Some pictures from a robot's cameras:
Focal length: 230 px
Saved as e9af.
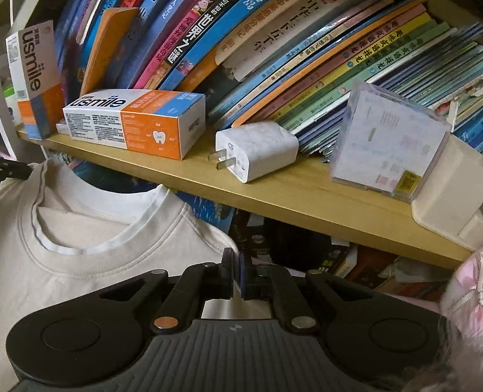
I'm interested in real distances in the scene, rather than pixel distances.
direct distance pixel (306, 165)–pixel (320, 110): 48 mm
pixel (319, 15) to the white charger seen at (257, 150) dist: 111 mm
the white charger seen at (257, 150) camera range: 157 mm
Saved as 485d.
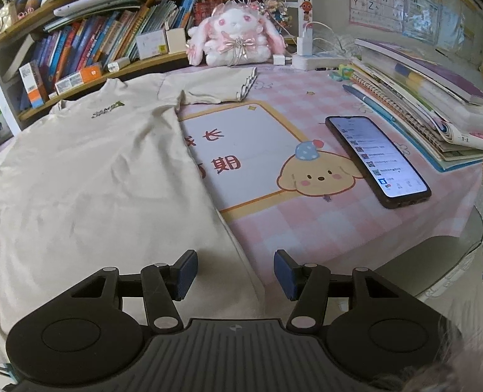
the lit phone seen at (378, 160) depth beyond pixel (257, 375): 194 mm
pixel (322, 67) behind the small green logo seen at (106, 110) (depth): 98 mm
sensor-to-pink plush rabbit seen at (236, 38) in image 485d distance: 467 mm
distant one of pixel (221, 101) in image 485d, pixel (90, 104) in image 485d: Pixel (90, 104) in image 485d
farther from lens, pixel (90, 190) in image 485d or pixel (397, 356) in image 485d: Pixel (90, 190) in image 485d
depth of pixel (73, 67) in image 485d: 484 mm
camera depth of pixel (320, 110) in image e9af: 160 mm
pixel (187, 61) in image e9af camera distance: 170 mm
